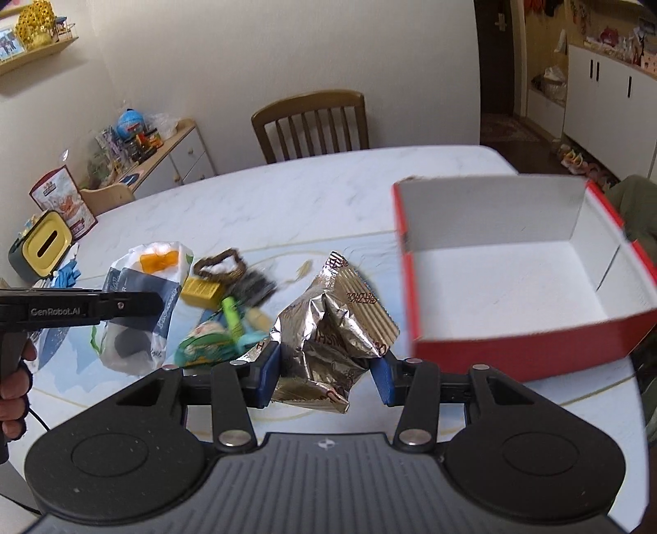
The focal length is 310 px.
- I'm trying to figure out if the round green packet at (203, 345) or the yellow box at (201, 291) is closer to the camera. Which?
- The round green packet is closer to the camera.
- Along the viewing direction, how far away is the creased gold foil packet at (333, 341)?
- Estimated at 119 millimeters.
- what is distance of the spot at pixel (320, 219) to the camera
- Roughly 502 millimeters.
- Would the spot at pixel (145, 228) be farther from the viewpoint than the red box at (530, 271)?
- Yes
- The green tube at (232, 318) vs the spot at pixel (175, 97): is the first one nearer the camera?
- Yes
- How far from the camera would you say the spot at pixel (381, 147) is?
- Roughly 1301 millimeters from the viewpoint.
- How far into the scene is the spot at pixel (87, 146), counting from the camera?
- It's roughly 846 millimeters from the lens.
